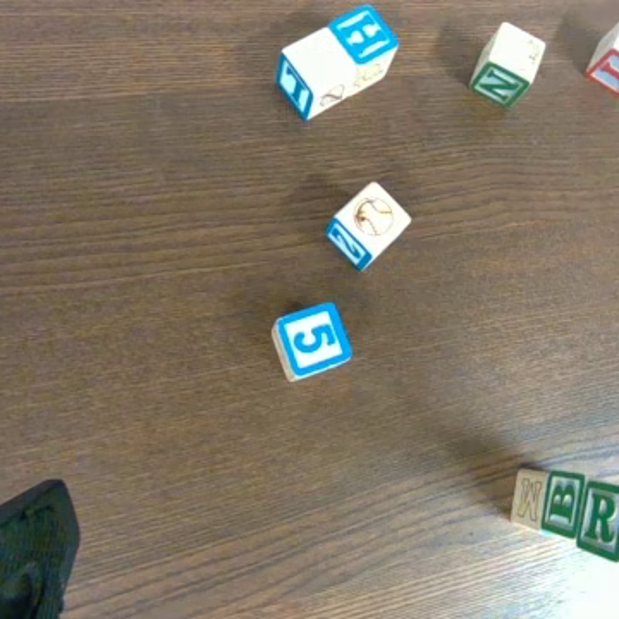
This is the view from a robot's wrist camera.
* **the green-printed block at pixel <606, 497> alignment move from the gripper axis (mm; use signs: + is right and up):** 111, -108
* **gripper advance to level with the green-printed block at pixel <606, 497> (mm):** 111
